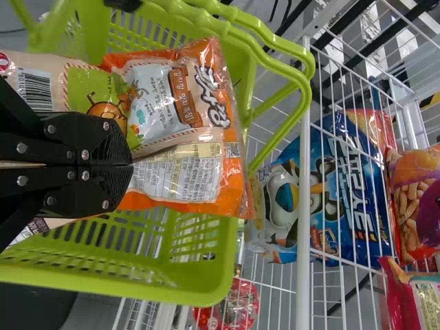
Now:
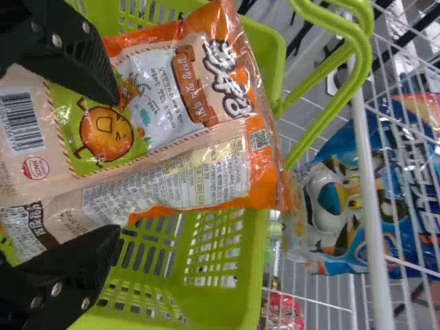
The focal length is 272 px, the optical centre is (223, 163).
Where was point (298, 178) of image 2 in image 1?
[260, 177]
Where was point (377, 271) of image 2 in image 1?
[303, 260]
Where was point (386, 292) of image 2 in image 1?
[307, 276]
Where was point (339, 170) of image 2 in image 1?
[295, 172]
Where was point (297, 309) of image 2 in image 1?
[254, 293]
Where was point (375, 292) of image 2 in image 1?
[299, 276]
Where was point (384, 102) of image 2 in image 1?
[335, 116]
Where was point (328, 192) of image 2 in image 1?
[284, 191]
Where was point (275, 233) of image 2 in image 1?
[240, 225]
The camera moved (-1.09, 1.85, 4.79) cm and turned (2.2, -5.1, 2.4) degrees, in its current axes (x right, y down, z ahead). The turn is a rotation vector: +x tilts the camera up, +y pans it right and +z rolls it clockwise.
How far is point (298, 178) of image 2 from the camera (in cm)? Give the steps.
Same point in image 1: (260, 177)
Lens distortion: small
Without the rotation = (260, 177) rotated by (-2.2, 5.1, -2.4) degrees = (286, 186)
Disparity in x = 286 - 298 = -12 px
Pixels from centre = 286 - 223 = 63 px
Depth = (focal length * move right - pixels from centre * move ahead) / disparity = (272 * (-1.09) - 63 * 4.79) / (-12) = (-296.48 - 301.77) / (-12) = -598.25 / (-12) = 49.9 cm
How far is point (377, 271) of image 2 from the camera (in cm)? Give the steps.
Same point in image 1: (303, 260)
Lens distortion: small
Without the rotation = (303, 260) rotated by (-2.2, 5.1, -2.4) degrees = (336, 271)
Disparity in x = 336 - 377 = -41 px
Pixels from centre = 336 - 223 = 113 px
Depth = (focal length * move right - pixels from centre * move ahead) / disparity = (272 * (-1.09) - 113 * 4.79) / (-41) = (-296.48 - 541.27) / (-41) = -837.75 / (-41) = 20.4 cm
